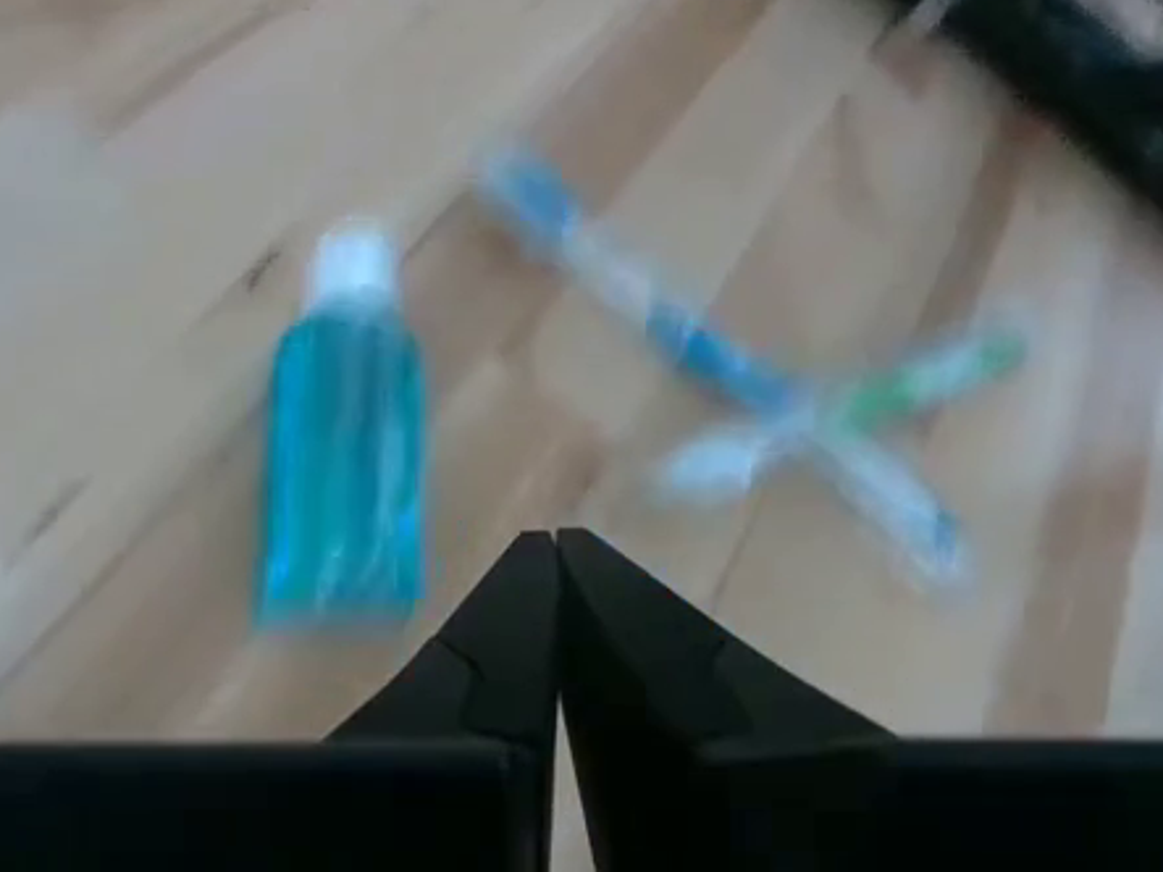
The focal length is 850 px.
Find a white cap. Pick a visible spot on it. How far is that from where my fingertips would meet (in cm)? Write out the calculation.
Where the fingertips would meet: at (562, 556), depth ≈ 11.0 cm
White cap: at (353, 266), depth ≈ 21.9 cm
Ahead = object depth − fingertip depth = 21.9 − 11.0 = 10.9 cm
Right of the fingertips ≈ -4.4 cm
Down from the fingertips ≈ -5.5 cm
Straight-line distance = √(ahead² + right² + down²) = √(10.9² + (-4.4)² + (-5.5)²) = 13.0 cm
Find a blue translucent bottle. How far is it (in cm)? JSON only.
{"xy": [339, 568], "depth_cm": 18.6}
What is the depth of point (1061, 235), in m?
0.36
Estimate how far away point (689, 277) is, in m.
0.27
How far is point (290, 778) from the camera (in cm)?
3.5
